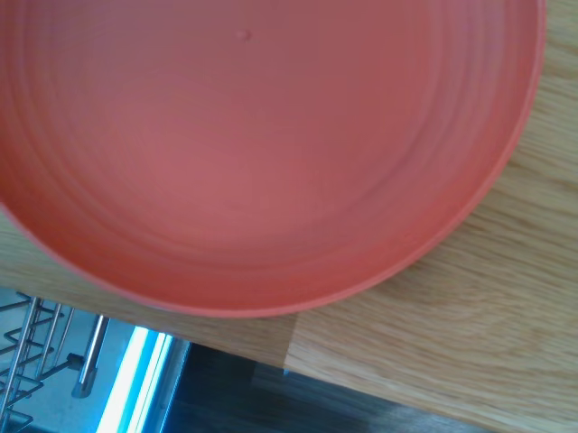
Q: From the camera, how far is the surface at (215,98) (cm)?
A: 21.1 centimetres.
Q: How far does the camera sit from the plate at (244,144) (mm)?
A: 210 millimetres.
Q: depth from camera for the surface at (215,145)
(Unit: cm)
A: 21.0 centimetres.
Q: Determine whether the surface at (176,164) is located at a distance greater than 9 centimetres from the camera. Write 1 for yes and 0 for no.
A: 1
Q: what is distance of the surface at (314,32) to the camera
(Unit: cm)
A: 21.2 centimetres.
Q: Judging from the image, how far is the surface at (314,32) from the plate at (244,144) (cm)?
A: 5.2 centimetres.
